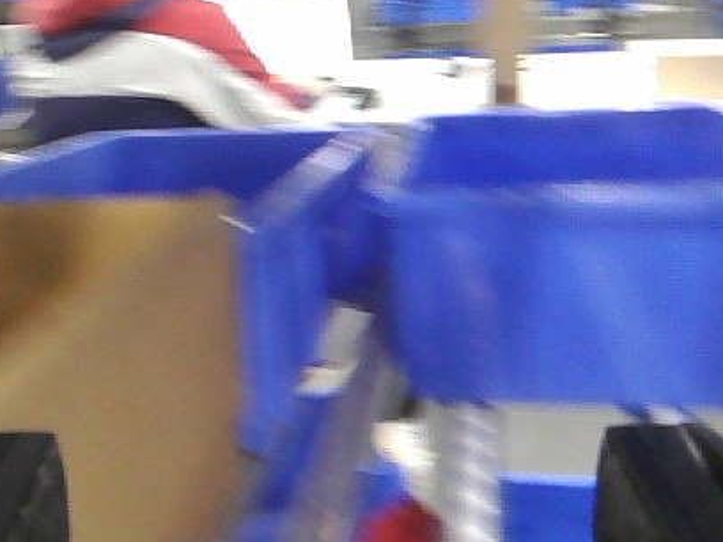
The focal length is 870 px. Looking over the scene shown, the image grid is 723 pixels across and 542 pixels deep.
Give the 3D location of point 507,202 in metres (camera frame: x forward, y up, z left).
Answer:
(0.631, 0.049, -0.104)

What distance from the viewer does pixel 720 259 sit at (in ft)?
2.047

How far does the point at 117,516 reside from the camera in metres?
0.314

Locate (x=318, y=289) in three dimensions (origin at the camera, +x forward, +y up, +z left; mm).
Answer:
(664, -14, 33)

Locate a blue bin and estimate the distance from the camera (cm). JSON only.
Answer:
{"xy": [614, 255], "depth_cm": 63.3}

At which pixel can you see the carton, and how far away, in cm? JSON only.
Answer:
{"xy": [68, 362], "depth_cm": 31.7}

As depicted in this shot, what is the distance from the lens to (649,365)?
2.195ft

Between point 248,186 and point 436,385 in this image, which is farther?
point 248,186

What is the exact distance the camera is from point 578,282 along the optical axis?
64.6cm

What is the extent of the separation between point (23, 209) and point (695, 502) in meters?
0.454

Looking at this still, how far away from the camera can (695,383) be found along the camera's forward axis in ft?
2.192

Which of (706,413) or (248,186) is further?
(248,186)

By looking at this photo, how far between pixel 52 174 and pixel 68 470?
572 mm

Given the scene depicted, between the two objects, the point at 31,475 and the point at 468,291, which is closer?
the point at 31,475

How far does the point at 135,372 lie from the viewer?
340 mm

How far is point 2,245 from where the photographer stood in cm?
49.4

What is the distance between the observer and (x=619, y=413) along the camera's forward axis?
2.221ft

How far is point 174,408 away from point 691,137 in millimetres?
755

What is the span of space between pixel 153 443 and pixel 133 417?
0.061 feet
